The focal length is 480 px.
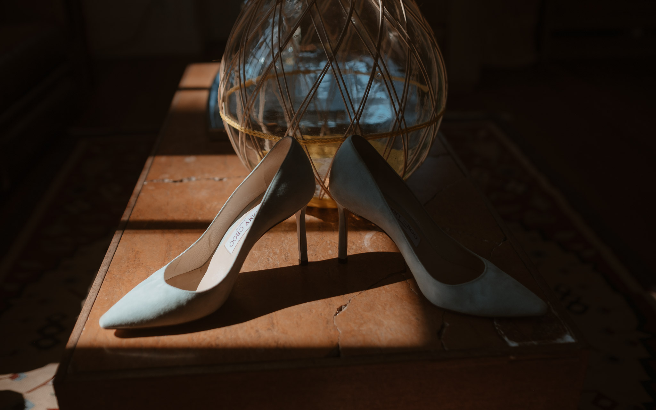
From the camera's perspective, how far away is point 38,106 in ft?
4.89

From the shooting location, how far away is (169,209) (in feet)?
2.64

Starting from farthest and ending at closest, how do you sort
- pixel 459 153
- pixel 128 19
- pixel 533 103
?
pixel 128 19, pixel 533 103, pixel 459 153

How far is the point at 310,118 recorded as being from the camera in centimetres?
71

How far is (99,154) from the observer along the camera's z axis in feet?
5.09

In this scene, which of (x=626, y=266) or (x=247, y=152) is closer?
(x=247, y=152)

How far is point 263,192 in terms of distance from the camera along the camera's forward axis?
68 cm

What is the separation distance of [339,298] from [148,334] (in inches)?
8.8

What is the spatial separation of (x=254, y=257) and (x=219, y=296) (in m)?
0.14

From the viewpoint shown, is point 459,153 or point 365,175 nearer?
point 365,175

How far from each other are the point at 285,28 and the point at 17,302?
0.72 m

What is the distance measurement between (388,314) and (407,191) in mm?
180

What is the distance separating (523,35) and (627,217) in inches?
58.9

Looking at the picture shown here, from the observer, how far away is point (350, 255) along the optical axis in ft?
2.25

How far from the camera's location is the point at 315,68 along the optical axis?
77 centimetres

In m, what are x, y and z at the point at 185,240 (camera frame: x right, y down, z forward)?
(-0.21, 0.05, 0.72)

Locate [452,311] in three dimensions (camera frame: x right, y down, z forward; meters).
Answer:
(0.14, 0.12, 0.56)

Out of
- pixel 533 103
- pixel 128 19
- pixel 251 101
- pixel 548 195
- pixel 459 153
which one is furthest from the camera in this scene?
pixel 128 19

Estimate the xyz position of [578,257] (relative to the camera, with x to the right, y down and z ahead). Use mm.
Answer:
(544, 113, 1054)

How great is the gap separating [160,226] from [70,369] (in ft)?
0.97

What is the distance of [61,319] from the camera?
0.88 metres

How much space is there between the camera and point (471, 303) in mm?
542

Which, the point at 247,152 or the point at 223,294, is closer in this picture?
the point at 223,294
